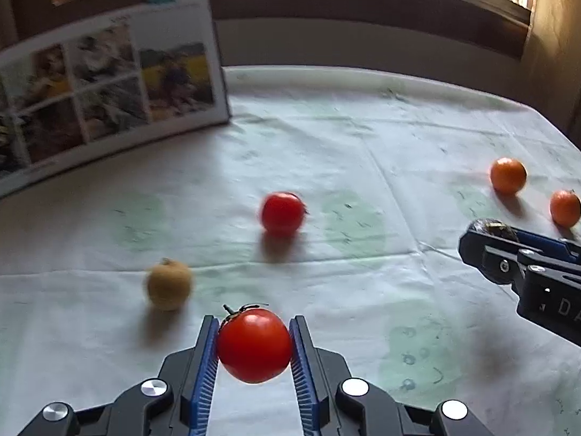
Prompt: To shift a digital zoom from framing the small red tomato at pixel column 253, row 341 to framing the orange at pixel column 509, row 174, which horizontal direction must the view pan in the image, right or left?
Response: right

Prompt: Which of the small red tomato at pixel column 253, row 341 or the orange at pixel column 509, row 174 could the wrist camera touch with a shorter straight move?
Response: the small red tomato

Prompt: Someone behind the camera has a finger on the orange at pixel column 509, row 174. Should I tell them to slide it left or right to reach the small red tomato at pixel column 253, row 341?
Response: left

